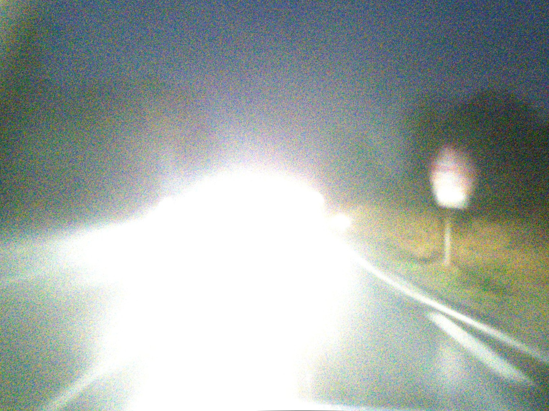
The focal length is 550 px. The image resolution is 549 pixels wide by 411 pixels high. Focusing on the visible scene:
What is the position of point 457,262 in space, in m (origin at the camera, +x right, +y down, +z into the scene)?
(5.36, 1.60, 16.04)

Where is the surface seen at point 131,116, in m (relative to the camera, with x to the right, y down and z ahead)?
(-12.75, -7.60, 50.06)

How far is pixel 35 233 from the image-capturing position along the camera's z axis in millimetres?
23996

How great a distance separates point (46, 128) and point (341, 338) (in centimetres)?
3491

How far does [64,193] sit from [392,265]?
2116cm

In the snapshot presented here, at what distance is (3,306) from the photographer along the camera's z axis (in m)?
8.60

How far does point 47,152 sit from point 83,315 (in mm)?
26680

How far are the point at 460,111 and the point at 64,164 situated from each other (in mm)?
38422

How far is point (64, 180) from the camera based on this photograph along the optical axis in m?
29.7

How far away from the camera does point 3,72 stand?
39.9 metres

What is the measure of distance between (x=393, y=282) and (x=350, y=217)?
18.8 m

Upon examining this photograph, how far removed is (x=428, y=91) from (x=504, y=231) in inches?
218

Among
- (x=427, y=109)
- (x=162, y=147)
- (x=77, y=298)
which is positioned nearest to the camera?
(x=77, y=298)

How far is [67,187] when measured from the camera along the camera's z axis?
1167 inches

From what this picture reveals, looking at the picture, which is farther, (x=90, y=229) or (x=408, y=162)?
(x=90, y=229)

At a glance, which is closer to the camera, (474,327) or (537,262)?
(474,327)

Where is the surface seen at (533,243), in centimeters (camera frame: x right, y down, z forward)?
(721, 102, 1515)

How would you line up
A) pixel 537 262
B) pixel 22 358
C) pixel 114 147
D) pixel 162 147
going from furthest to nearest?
pixel 114 147, pixel 162 147, pixel 537 262, pixel 22 358

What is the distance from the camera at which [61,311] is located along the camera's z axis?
8205 millimetres

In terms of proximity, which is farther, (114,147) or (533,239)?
(114,147)

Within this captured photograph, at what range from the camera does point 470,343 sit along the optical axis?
20.5ft

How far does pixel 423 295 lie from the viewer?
31.6 feet

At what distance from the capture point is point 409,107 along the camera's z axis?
13.7 metres
